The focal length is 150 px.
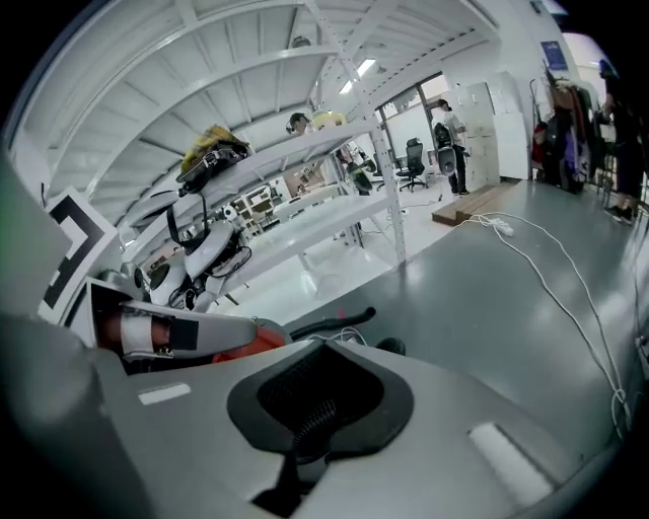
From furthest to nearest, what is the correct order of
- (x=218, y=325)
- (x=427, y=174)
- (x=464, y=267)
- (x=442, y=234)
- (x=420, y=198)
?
1. (x=427, y=174)
2. (x=420, y=198)
3. (x=442, y=234)
4. (x=464, y=267)
5. (x=218, y=325)

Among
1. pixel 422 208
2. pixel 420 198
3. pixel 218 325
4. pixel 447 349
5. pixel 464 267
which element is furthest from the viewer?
pixel 420 198

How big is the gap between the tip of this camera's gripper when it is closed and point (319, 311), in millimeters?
688

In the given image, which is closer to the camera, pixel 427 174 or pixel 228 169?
pixel 228 169

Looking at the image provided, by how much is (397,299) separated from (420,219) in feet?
5.557

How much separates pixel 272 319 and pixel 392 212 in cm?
101.5

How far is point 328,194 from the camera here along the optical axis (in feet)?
4.043

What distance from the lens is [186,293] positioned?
1.939ft

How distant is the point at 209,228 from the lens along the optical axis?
2.142 feet

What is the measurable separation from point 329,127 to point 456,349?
1.087m

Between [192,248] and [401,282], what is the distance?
101.8 cm

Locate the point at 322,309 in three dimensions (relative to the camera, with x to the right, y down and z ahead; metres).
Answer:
(-0.010, 0.243, 0.769)

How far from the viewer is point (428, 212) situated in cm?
190.9

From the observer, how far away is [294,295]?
1.147 m

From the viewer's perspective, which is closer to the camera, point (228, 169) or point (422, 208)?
point (228, 169)

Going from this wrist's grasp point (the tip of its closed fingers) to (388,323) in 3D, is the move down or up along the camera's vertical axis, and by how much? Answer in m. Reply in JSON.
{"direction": "down", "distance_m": 0.194}

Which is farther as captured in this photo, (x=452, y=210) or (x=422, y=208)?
(x=422, y=208)

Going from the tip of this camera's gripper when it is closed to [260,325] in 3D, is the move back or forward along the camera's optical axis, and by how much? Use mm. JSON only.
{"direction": "forward", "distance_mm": 206}

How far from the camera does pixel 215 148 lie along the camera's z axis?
378 millimetres

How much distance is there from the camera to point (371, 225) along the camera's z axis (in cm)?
208.3

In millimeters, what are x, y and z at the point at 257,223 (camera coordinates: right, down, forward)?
(-2115, -1223, 4464)

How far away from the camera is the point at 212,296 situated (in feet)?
1.953

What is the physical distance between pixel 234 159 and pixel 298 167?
0.692 m

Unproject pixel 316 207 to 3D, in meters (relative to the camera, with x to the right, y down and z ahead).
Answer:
(-0.062, -0.431, 1.146)

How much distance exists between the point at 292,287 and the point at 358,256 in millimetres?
604

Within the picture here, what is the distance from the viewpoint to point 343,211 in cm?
76.1

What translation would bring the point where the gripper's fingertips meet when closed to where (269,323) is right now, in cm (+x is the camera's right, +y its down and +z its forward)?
(-11.9, 8.6, 21.6)
